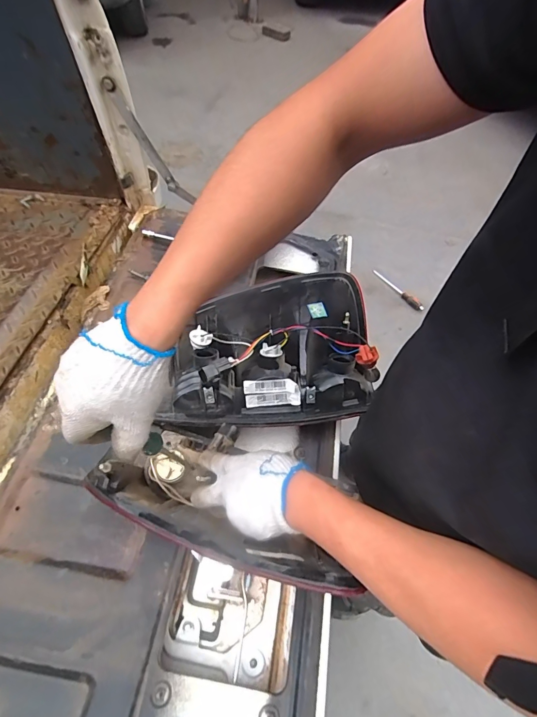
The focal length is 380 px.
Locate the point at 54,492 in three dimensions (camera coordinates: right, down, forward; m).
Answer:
(-0.308, 0.192, 0.538)

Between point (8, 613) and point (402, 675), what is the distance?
1.01 metres

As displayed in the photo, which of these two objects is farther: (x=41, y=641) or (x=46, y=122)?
(x=46, y=122)

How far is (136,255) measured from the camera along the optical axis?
79.1cm

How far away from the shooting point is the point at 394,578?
0.28m

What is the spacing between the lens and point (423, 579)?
0.26 m

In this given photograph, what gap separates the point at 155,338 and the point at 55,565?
0.40 metres

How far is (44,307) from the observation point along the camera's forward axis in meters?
0.70

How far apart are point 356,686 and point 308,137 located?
125.4cm

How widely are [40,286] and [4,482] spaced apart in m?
0.37

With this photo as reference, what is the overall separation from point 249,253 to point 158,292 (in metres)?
0.08

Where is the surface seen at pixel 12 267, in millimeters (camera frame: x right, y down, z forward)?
(-514, -183, 755)

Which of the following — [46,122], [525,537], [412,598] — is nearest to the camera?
[525,537]

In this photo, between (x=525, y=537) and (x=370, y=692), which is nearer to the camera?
(x=525, y=537)

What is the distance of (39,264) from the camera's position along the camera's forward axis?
2.500 feet

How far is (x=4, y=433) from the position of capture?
0.60 meters

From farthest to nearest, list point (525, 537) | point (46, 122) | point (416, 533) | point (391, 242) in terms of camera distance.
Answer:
1. point (391, 242)
2. point (46, 122)
3. point (416, 533)
4. point (525, 537)

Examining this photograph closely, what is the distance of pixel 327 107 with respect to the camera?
0.28 metres

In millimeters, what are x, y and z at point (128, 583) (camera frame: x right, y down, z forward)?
(-181, 292, 487)

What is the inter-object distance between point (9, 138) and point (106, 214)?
24.0 cm

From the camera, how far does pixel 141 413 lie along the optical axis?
12.06 inches

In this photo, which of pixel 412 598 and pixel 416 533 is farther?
pixel 416 533

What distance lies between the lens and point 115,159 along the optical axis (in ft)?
2.68
